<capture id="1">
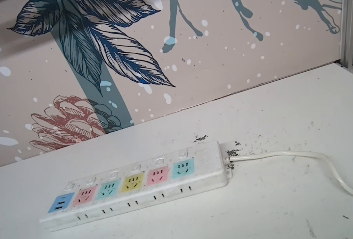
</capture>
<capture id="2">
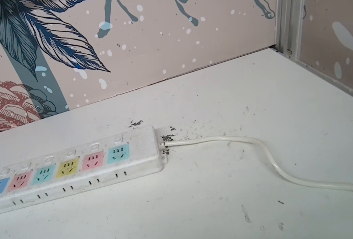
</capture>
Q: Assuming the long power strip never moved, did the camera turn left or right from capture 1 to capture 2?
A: right
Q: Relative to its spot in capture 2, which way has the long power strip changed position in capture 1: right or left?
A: right
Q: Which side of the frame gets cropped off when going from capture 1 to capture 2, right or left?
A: left
